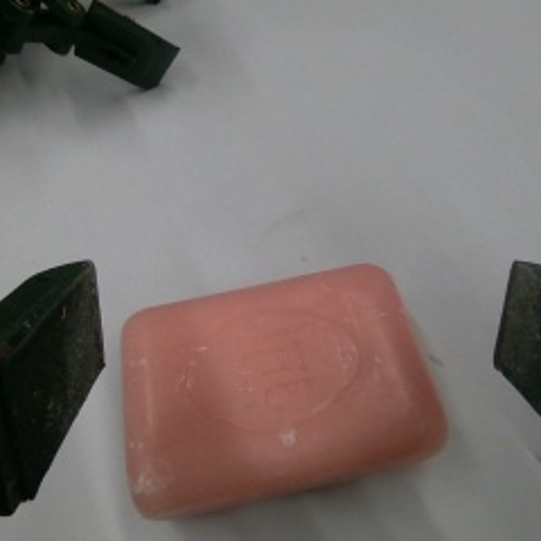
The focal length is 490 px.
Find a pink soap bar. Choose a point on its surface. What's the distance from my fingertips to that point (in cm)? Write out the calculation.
Where the fingertips would meet: at (296, 307), depth ≈ 11.2 cm
Pink soap bar: at (280, 400), depth ≈ 11.8 cm
Ahead = object depth - fingertip depth = 11.8 - 11.2 = 0.6 cm
Right of the fingertips ≈ -0.3 cm
Down from the fingertips ≈ 2.3 cm
Straight-line distance = √(ahead² + right² + down²) = √(0.6² + (-0.3)² + 2.3²) = 2.4 cm
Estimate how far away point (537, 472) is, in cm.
12.8
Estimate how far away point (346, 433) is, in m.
0.113
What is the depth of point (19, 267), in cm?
17.8
